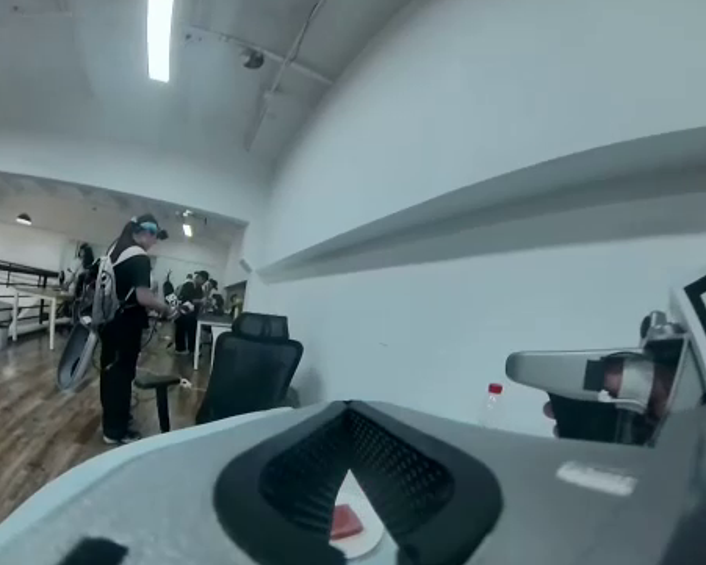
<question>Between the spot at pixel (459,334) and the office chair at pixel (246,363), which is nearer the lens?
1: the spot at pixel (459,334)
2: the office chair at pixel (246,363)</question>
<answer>1</answer>
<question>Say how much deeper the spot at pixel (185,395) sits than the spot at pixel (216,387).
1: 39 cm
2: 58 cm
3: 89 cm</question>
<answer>3</answer>
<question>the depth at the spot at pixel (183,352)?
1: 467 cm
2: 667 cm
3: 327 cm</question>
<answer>3</answer>
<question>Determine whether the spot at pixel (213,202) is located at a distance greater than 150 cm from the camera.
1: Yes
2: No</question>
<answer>1</answer>
